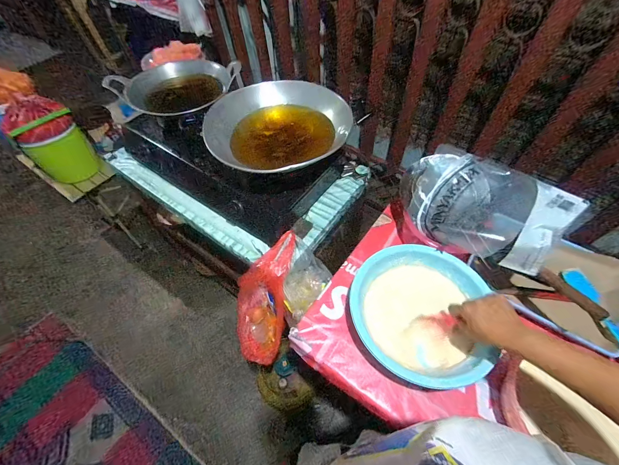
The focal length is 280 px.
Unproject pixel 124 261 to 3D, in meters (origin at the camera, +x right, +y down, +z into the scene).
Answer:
(-0.993, 0.156, 1.482)

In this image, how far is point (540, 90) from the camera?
774mm

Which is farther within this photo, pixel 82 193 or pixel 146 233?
pixel 146 233

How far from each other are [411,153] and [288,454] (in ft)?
4.665

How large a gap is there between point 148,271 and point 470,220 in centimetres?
152.0

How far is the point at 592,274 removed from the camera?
2.216ft

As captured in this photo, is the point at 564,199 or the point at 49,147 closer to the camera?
the point at 564,199

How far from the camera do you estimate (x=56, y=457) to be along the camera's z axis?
107.4 centimetres

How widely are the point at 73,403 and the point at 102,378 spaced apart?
11.6cm

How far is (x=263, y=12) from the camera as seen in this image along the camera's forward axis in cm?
125.4

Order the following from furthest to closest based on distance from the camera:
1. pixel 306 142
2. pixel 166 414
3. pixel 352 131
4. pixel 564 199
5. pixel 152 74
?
pixel 352 131, pixel 166 414, pixel 152 74, pixel 306 142, pixel 564 199

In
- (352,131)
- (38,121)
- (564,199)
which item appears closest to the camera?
(564,199)

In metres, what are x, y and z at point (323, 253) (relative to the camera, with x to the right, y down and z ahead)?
(0.049, 0.072, 0.944)

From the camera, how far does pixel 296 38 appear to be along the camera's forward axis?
4.153 ft

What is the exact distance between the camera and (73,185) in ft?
3.990

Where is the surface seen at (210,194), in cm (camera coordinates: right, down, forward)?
(-29.6, -11.4, 82.2)

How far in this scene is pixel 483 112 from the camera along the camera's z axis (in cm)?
103.2

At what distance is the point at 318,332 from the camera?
61.4 centimetres

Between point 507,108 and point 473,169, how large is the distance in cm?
52.7

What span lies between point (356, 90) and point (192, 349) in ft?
4.970

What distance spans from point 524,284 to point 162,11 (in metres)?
2.550

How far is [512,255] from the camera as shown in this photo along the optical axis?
0.528m

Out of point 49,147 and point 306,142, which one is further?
point 49,147
